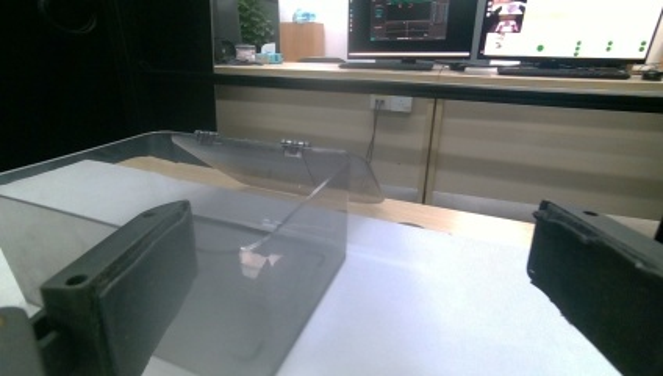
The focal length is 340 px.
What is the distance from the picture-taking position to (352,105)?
4.814 feet

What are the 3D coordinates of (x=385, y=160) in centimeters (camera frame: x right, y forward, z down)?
(24.3, 151.6, -11.8)

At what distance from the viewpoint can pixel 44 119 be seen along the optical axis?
3.926 feet

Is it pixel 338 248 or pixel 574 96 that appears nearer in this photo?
pixel 338 248

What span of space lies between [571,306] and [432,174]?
4.822 feet

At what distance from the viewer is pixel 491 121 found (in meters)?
1.325

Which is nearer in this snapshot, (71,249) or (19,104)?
(71,249)

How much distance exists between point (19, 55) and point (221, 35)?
113.3 cm

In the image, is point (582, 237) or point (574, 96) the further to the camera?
point (574, 96)

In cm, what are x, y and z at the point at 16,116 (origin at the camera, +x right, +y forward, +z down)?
(-104.0, 111.7, -23.3)

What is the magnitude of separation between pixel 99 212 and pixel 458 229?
387 mm

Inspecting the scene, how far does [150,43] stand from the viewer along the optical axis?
1.348 meters

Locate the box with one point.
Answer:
(199,235)

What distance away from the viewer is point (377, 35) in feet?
5.501

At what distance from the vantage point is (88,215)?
31.3cm

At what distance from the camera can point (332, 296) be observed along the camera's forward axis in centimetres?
27.0

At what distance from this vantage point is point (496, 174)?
1399mm

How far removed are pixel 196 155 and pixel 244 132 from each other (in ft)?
4.628
